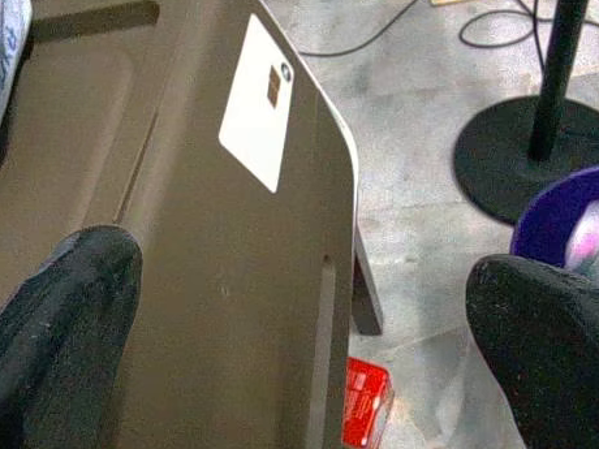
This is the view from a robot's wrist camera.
**Question:** Roughly how far is point (132,266) from point (445,4) in the actual scene in inches? Answer in JSON.
**Answer:** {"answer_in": 52.2}

**Question:** which one closer to camera, point (528,223) or point (202,3)? Answer in JSON.
**Answer:** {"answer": "point (202,3)"}

**Question:** Is point (189,73) at a shallower depth than point (30,68)? Answer in JSON.
**Answer:** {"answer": true}

**Question:** am i right that point (445,4) is further from camera than point (50,391)
Answer in JSON.
**Answer:** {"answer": true}

**Question:** depth from camera for point (132,266)
Give it in inches. Answer in JSON.
**Answer:** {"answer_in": 3.8}

